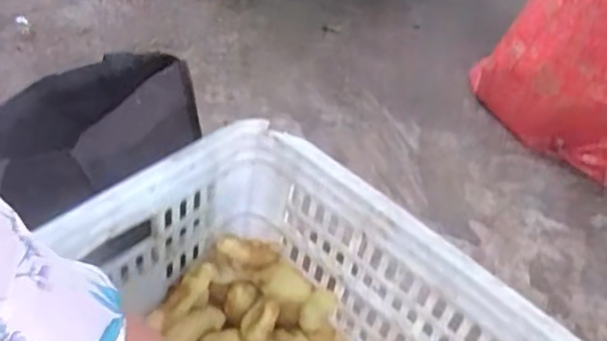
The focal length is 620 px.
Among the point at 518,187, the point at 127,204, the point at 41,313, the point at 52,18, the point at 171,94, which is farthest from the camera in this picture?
the point at 52,18

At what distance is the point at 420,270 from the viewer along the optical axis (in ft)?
1.685

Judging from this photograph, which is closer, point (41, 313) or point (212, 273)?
point (41, 313)

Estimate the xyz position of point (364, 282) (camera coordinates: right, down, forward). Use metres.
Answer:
(0.056, 0.103, 0.584)

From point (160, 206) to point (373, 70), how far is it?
2.099 ft

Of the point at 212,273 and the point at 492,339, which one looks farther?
the point at 212,273

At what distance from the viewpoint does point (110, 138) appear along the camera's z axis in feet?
1.636

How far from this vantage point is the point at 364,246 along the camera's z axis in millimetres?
545

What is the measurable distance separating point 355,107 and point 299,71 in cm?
12.3

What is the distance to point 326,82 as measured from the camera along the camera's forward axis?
3.502 ft

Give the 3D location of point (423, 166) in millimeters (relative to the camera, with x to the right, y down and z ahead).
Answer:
(178, -7, 936)

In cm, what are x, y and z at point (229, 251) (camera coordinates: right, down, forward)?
(-7.4, 7.9, 61.5)

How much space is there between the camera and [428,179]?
0.930 metres

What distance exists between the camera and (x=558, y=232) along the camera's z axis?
911mm

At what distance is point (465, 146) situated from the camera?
3.344ft

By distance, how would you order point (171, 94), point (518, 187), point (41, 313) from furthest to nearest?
point (518, 187) → point (171, 94) → point (41, 313)

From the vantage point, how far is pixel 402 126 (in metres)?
1.007

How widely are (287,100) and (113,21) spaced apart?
1.146 ft

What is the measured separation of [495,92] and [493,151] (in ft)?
0.337

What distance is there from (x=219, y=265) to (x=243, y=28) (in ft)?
2.040

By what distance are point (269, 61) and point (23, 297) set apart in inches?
34.28

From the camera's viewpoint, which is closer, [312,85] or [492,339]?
[492,339]

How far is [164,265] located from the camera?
57.8 centimetres
